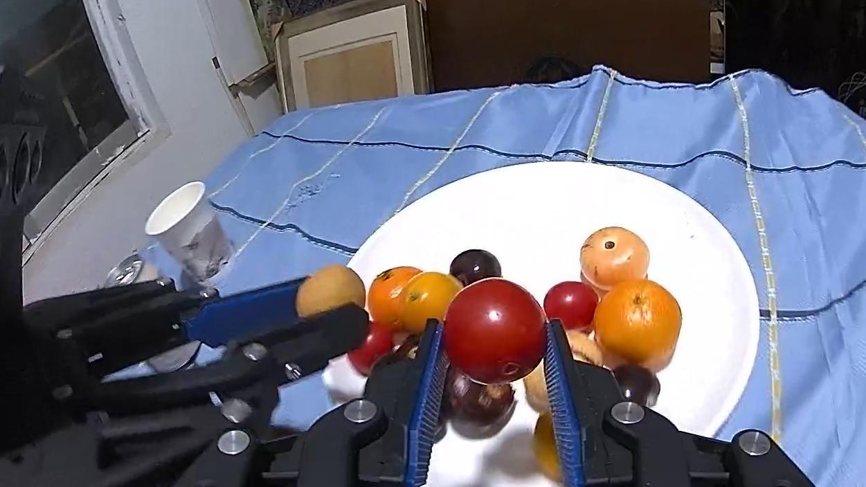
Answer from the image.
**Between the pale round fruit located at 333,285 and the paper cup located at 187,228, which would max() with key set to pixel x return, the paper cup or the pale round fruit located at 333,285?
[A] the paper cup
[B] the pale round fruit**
B

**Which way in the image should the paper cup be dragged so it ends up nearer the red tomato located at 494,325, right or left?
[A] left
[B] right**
B

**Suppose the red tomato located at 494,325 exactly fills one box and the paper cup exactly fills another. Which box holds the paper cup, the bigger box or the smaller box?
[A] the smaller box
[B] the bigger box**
B

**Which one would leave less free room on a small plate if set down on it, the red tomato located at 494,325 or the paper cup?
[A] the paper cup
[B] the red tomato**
A

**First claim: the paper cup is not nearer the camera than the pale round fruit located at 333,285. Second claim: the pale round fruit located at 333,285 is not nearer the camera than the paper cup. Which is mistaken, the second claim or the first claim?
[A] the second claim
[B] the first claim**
A

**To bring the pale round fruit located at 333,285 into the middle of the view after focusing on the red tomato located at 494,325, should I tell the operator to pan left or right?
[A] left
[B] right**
A

